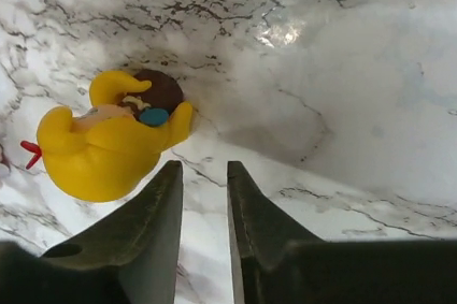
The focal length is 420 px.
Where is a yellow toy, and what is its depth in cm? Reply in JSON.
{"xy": [97, 154], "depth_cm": 13.2}
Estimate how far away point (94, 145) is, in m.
0.132
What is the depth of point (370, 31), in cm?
12.1
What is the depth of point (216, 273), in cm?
20.6
